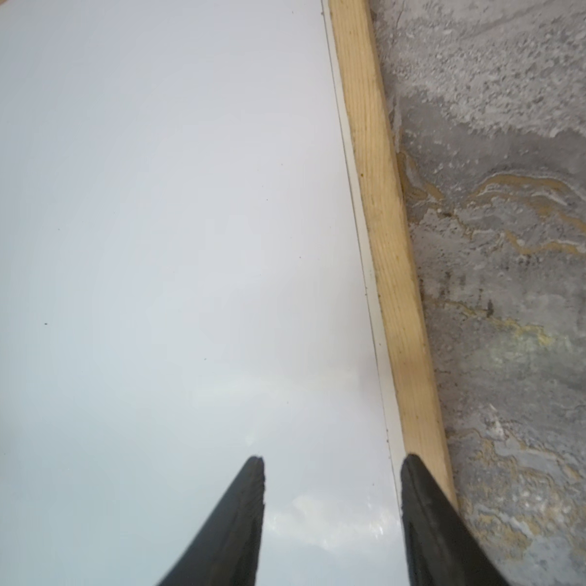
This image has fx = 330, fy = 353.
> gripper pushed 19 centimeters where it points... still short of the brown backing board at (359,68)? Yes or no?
no
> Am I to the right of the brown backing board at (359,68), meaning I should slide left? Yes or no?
no
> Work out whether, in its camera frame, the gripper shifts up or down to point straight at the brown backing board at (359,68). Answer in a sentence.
To face the brown backing board at (359,68) head-on, the arm should shift in its camera frame up.
